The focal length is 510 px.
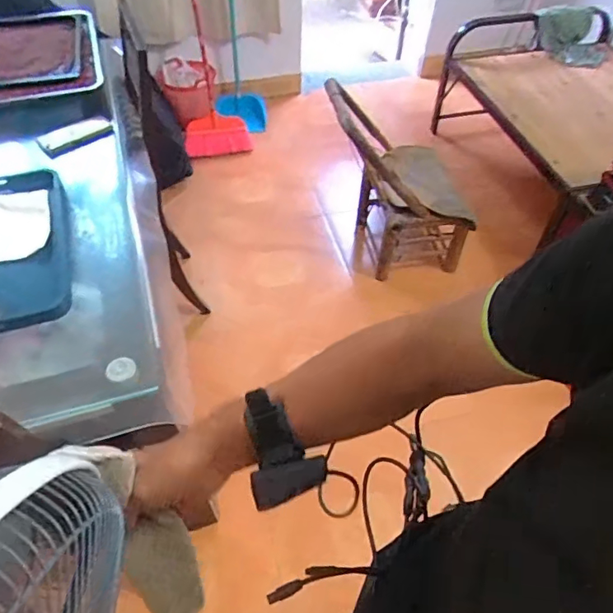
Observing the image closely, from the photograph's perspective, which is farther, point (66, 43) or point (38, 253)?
point (66, 43)

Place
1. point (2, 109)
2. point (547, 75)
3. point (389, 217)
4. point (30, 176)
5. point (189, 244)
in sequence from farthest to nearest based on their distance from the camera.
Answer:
point (547, 75) → point (189, 244) → point (389, 217) → point (2, 109) → point (30, 176)

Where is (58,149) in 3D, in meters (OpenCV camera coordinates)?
(-0.581, -0.367, 1.185)

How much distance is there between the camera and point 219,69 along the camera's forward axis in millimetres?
2502

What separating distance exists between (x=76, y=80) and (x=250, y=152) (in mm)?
1264

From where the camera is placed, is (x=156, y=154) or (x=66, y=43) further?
(x=156, y=154)

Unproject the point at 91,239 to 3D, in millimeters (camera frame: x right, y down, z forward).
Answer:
(-435, -136, 1023)

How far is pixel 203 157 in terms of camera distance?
7.534 ft

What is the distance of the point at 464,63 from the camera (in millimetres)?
2240

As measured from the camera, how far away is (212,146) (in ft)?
7.714

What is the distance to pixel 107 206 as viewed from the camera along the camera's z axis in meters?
1.075

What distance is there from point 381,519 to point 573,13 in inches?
91.34

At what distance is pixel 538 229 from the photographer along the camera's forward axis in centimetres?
224.1

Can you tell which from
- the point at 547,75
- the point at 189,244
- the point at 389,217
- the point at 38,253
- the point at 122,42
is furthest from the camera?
the point at 547,75

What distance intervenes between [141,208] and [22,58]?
73.4 cm

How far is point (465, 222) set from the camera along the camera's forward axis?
1.825 meters

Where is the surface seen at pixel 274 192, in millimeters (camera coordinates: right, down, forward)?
(-145, -523, 2326)

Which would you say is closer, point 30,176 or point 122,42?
point 30,176

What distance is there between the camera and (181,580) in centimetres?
45.3

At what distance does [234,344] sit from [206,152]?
104.3 centimetres

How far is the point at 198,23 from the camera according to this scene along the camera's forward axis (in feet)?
7.350

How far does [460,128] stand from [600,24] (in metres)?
0.724

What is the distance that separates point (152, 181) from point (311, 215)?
114.4 centimetres
